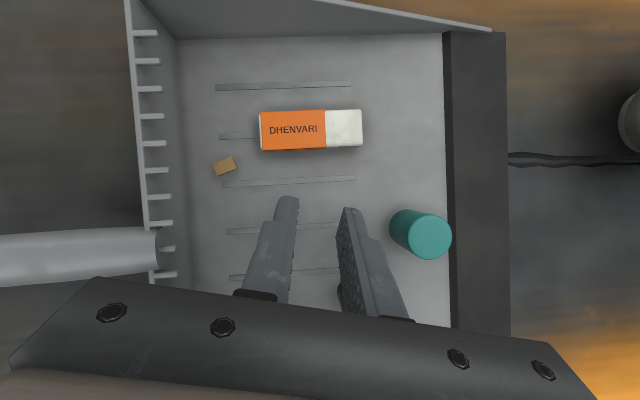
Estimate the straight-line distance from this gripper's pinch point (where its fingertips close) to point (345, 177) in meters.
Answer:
0.040

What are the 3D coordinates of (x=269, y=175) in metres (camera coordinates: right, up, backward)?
(-0.032, 0.016, -0.176)

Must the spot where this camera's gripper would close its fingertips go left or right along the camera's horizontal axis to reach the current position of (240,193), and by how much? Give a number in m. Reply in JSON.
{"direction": "left", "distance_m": 0.049}

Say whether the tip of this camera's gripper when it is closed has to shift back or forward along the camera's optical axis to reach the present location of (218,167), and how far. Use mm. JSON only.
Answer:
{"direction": "forward", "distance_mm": 19}

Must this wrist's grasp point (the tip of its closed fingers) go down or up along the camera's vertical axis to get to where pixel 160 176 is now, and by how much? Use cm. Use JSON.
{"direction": "up", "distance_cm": 2.2}

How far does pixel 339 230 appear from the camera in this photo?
0.145 metres

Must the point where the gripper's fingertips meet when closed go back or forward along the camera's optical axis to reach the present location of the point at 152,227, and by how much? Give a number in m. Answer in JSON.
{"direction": "back", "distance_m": 0.020}

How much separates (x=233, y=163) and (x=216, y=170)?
11mm

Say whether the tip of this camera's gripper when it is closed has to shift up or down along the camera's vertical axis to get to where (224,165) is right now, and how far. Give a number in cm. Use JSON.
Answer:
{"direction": "up", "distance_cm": 3.1}

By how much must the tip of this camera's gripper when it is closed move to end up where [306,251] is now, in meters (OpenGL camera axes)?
(-0.008, -0.024, -0.028)

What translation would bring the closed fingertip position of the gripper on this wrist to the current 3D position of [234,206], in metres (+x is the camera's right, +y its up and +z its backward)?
(-0.053, 0.006, -0.024)

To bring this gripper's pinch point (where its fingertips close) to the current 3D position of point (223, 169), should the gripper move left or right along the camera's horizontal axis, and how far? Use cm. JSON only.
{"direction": "left", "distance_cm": 5.9}

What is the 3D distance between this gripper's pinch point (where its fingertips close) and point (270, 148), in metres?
0.050

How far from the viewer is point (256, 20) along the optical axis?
15.4 cm

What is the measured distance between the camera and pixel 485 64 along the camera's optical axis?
0.182m

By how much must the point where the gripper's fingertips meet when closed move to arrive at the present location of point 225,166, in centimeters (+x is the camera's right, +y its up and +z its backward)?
(-5.7, 3.0, -1.9)

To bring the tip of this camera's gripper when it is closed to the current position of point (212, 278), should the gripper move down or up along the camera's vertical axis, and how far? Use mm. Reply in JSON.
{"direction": "down", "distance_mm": 41}

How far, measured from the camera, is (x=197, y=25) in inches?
6.11
